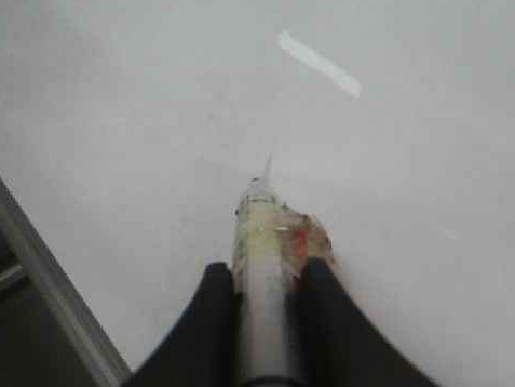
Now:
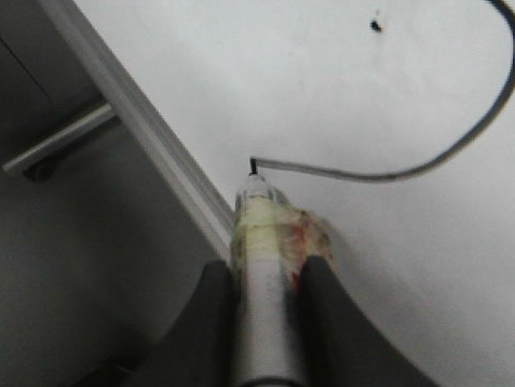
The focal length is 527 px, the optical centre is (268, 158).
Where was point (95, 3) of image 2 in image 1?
[15, 178]
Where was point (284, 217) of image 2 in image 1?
moved
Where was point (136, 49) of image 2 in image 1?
[48, 217]
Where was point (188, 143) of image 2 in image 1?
[90, 300]
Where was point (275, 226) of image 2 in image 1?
moved
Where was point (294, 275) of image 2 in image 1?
on the gripper
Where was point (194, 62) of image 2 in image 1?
[97, 228]
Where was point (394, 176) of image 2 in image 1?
hidden
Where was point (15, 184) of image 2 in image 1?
out of view
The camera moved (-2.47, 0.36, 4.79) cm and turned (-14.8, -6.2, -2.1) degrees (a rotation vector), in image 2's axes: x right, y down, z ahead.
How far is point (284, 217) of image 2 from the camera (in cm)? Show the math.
Same point in image 1: it moved, so can't triangulate
Estimated depth ~ 14.4 cm
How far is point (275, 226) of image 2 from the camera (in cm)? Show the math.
Same point in image 1: it moved, so can't triangulate
Estimated depth ~ 13.7 cm
